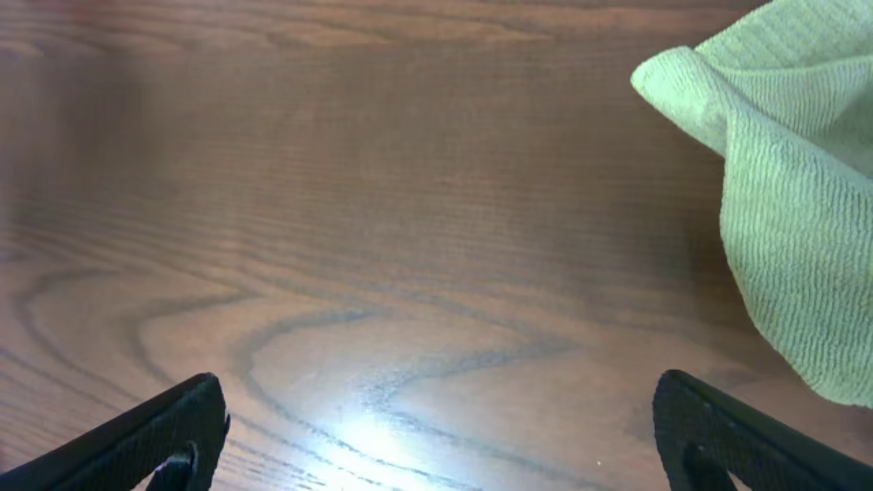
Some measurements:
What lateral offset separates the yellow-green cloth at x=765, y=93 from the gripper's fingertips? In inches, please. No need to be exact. 6 in to the right
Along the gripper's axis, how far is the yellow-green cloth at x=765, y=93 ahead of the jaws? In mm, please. 159 mm
